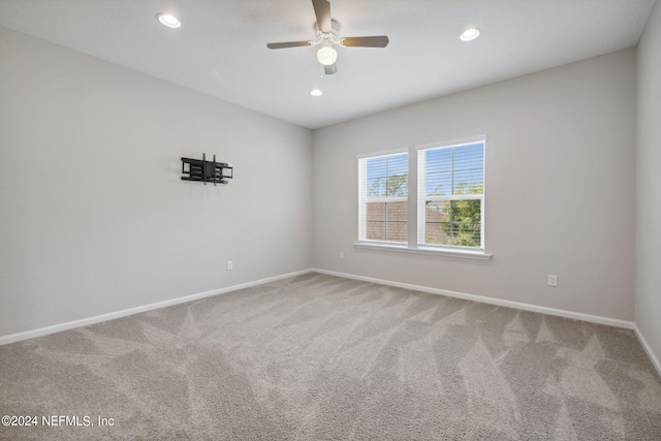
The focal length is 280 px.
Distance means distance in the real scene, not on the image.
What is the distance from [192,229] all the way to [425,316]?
307cm

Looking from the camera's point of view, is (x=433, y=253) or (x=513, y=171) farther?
(x=433, y=253)

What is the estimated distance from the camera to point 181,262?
3.64m

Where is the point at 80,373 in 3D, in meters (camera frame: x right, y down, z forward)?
(-1.79, 1.09, 2.03)

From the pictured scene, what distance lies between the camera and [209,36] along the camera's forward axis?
8.39ft

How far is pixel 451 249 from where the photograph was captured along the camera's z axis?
392 centimetres

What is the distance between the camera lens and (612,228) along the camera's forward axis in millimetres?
2836

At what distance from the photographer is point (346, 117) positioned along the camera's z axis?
476 cm

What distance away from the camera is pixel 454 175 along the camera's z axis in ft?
12.7

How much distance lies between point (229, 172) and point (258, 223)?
91 centimetres

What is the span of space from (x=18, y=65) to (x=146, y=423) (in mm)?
3200

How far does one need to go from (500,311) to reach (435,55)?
2.89m

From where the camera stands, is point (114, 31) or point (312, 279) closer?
point (114, 31)

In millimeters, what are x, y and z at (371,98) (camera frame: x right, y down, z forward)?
(569, -1701, 3965)

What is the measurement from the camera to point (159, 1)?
2.15 meters

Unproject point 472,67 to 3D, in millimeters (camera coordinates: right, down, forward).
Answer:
(1552, -1671, 3105)

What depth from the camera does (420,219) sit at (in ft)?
13.7

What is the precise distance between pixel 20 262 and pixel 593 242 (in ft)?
18.1

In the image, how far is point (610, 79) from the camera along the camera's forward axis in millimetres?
2820

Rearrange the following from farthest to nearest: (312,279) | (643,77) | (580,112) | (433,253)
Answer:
(312,279), (433,253), (580,112), (643,77)

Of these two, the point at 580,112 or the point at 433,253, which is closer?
the point at 580,112

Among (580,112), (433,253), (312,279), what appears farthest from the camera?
(312,279)

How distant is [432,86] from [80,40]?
3.73m
